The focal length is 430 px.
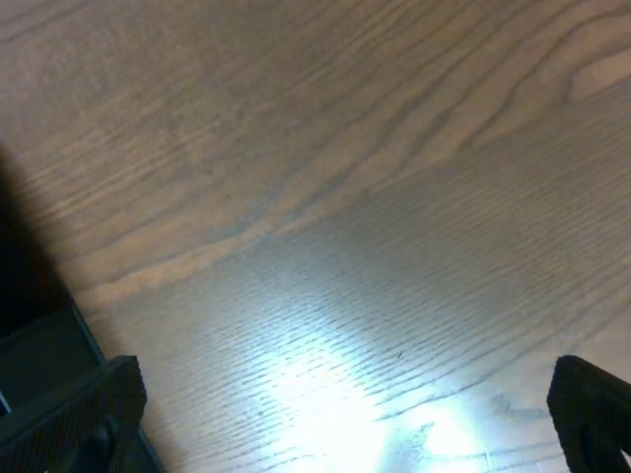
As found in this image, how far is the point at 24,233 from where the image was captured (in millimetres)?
322

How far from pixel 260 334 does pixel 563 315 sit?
8.79 inches

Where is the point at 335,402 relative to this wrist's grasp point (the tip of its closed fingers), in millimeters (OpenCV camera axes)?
(10, 94, 233)

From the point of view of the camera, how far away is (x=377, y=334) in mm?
315

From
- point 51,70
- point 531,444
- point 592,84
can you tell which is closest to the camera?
point 592,84

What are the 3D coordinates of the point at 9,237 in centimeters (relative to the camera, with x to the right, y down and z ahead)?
(-22.2, 0.0, 32.4)

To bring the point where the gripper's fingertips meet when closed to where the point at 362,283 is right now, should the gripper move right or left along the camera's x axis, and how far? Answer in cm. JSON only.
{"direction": "right", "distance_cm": 2.8}

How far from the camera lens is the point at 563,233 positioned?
0.945 ft

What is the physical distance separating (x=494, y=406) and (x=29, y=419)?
0.32 m

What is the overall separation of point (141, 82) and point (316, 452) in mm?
303

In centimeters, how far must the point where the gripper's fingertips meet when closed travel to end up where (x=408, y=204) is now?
21.6

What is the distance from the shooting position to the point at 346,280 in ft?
1.01

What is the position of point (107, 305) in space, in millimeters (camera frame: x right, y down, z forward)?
(-155, 52, 328)

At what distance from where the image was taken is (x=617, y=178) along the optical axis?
27.8 cm

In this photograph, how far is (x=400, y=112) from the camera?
282 mm

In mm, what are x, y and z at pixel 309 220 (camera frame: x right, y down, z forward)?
(-3, -12, 302)

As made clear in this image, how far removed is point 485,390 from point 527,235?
0.401 feet

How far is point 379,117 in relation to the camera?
28.4 centimetres

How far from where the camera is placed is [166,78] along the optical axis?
29.2 centimetres

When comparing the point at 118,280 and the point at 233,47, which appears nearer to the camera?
the point at 233,47

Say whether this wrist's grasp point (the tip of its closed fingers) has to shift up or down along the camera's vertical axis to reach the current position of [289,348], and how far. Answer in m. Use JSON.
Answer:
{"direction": "down", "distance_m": 0.050}

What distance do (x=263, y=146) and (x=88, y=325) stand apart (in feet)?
0.63

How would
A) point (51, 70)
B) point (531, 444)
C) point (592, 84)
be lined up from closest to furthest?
point (592, 84)
point (51, 70)
point (531, 444)

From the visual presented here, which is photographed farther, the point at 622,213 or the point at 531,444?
the point at 531,444

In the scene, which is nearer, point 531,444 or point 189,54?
point 189,54

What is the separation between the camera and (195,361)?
33.1cm

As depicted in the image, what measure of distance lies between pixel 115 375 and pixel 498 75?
27.9 centimetres
